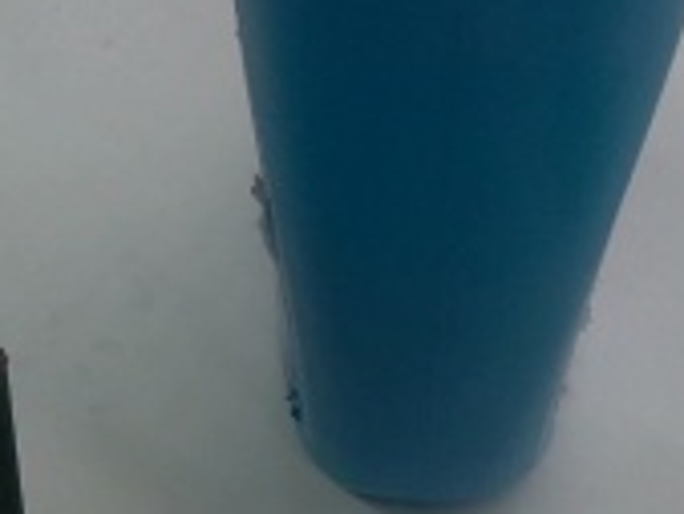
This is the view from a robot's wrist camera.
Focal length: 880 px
> What's the camera's distance to the point at (x=119, y=236)?
10.3 inches
> How far from the point at (x=87, y=503) is the point at (x=621, y=366)?
5.5 inches
> Okay, the point at (x=621, y=366) versus the point at (x=212, y=26): which one's closer to the camera?
the point at (x=621, y=366)
> How far off is the point at (x=596, y=366) from whoever took this picture?
9.0 inches
> From where this photo was taken, how far away is the point at (x=50, y=135)?
11.4 inches
> Find the distance between the point at (x=62, y=366) and the point at (x=119, y=236).
1.8 inches
> How far into the scene is the point at (x=87, y=503), counting from the camera?
8.4 inches
